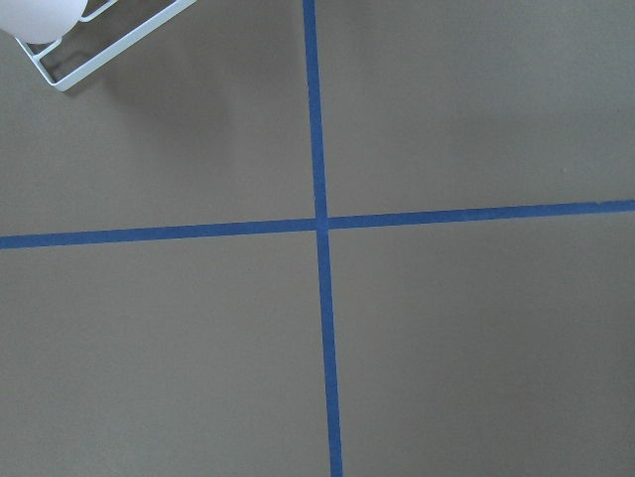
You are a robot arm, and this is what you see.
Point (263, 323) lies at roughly 378 millimetres from the camera.
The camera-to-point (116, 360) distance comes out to 373 millimetres.
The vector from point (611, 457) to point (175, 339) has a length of 380 millimetres.
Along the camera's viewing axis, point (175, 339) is 375 millimetres out.
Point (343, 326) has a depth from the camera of 381 millimetres.
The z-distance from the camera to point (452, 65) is 386 millimetres.
